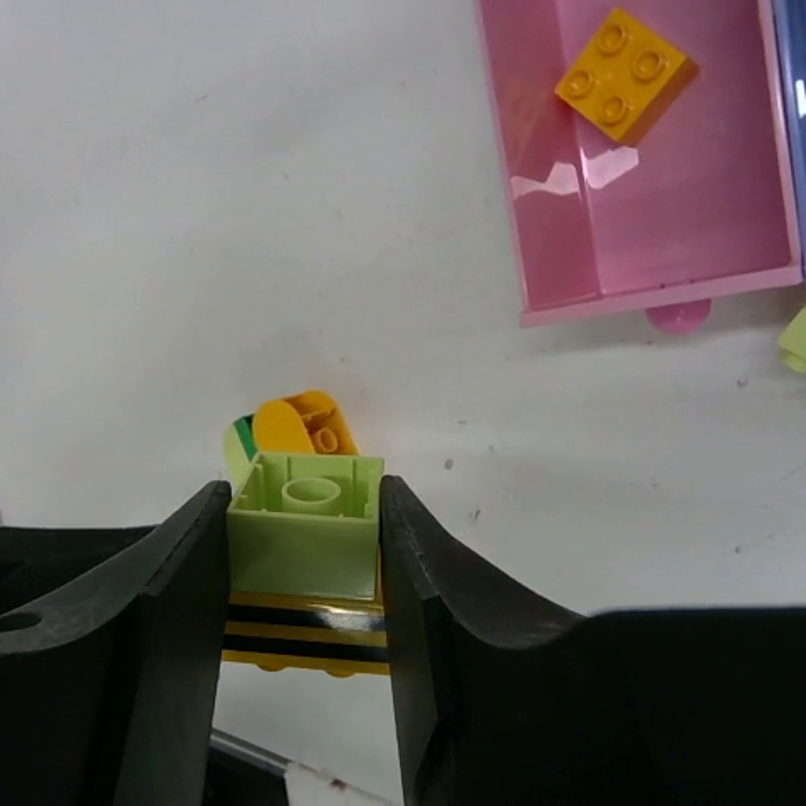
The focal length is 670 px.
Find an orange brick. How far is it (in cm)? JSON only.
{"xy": [622, 69], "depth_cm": 22.3}
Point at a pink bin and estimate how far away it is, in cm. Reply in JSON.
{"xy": [664, 235], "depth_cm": 24.2}
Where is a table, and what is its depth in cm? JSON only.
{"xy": [212, 204], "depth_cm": 39.4}
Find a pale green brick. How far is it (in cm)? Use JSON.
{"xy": [308, 536], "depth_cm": 13.7}
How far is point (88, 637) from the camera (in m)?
0.06
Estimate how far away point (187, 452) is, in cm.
45.3
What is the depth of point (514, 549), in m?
0.31
